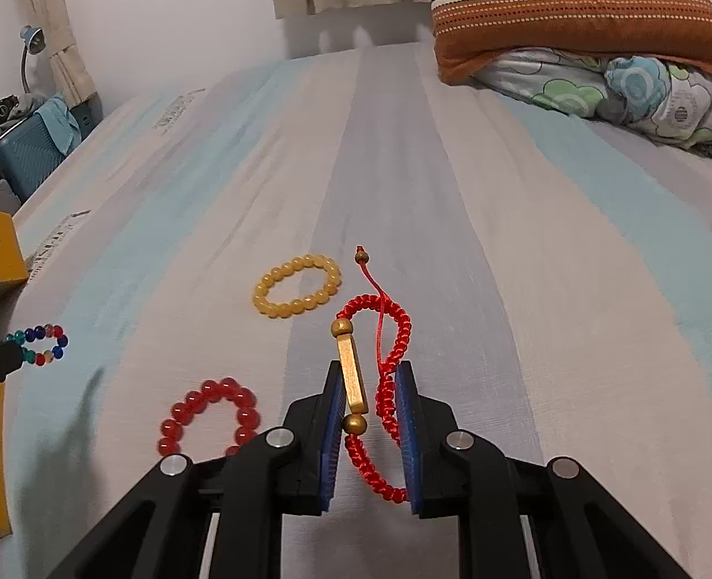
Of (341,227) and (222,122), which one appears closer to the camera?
(341,227)

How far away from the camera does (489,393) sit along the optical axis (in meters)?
0.186

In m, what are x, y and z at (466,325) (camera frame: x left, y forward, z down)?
(-0.074, 0.222, 0.024)

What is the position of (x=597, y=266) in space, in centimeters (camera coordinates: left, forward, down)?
(-20.1, 23.7, -1.9)

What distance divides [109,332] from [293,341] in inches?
7.52

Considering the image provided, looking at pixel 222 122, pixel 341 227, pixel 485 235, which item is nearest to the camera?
pixel 485 235

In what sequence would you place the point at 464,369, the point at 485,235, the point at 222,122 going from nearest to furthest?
the point at 464,369 < the point at 485,235 < the point at 222,122

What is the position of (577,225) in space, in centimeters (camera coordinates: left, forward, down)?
(-21.0, 27.7, -6.1)

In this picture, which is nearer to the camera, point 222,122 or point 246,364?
point 246,364

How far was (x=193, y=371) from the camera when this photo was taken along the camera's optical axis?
0.225 metres

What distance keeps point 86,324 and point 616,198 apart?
1.928 ft

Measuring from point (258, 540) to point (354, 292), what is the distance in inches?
8.49

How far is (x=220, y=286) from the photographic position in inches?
11.16

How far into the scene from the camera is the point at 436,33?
1.856 feet

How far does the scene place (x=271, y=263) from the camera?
0.295 meters

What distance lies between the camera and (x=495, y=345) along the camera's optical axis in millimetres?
207

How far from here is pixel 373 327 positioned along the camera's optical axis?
232 millimetres

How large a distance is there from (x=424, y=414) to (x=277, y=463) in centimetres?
4.0

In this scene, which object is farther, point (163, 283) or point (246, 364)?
point (163, 283)

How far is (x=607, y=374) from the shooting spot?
176 millimetres

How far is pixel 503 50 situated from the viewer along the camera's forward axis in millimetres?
520

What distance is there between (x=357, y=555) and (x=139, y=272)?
0.332 m
